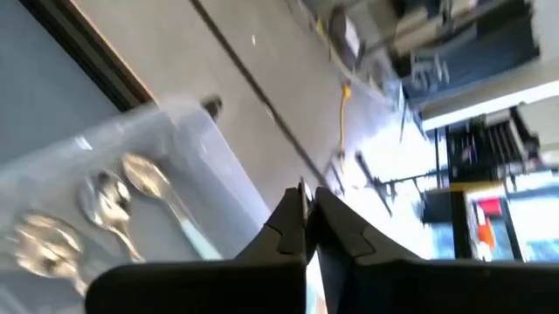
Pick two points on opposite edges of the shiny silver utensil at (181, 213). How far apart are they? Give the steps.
Physical size ≈ 12.2 cm
Opposite edges: (125, 154), (219, 253)
Size in the image = √((219 - 125)² + (253 - 154)²) = 137 px
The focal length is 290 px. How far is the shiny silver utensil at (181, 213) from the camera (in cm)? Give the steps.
Distance from the camera = focal length × physical size / size in the image = 290 × 12.2 / 137 = 25.8 cm
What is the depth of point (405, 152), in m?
3.459
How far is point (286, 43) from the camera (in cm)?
215.5
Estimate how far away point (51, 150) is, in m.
0.193
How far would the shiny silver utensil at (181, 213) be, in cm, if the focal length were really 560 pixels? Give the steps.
Distance from the camera = focal length × physical size / size in the image = 560 × 12.2 / 137 = 49.9 cm
